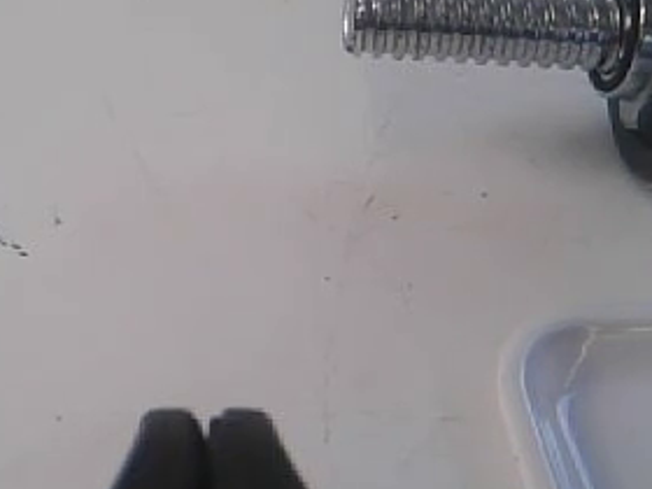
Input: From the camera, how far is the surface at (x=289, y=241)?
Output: about 0.332 m
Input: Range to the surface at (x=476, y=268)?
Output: about 0.335 m
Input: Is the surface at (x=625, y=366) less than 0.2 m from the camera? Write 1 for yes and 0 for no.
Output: 0
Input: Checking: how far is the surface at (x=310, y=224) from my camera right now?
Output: about 0.338 m
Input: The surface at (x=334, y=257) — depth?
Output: about 0.329 m
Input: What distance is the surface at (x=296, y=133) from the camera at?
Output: about 0.367 m
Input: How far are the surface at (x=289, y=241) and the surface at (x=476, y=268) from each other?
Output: about 0.053 m
